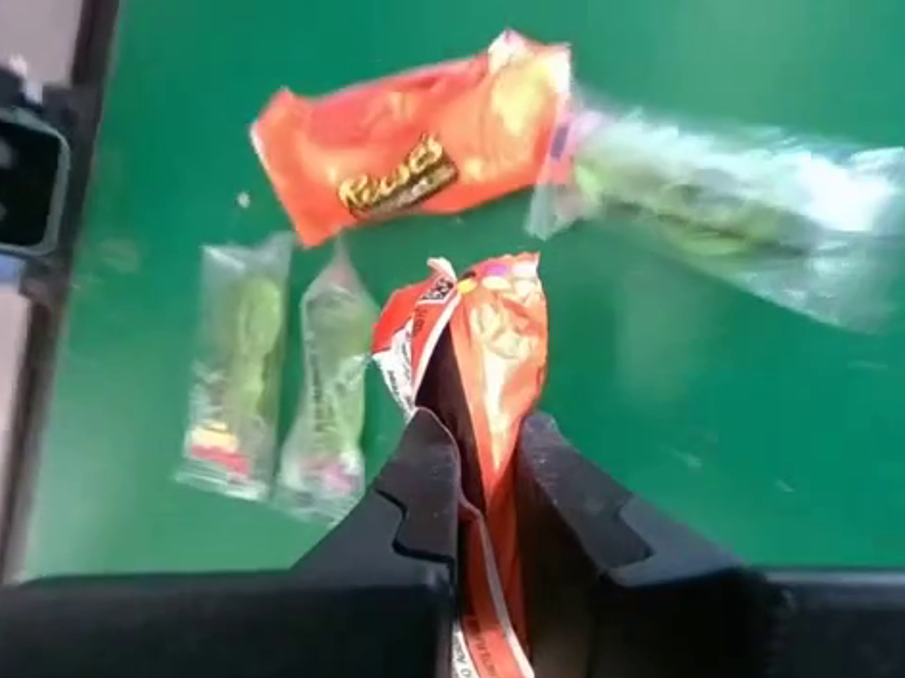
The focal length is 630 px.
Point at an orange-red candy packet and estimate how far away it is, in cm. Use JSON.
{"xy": [423, 143], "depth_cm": 15.1}
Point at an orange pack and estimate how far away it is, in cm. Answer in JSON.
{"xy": [462, 333], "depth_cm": 10.0}
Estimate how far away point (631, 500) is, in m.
0.073
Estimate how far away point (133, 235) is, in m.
0.209
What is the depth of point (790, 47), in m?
0.133
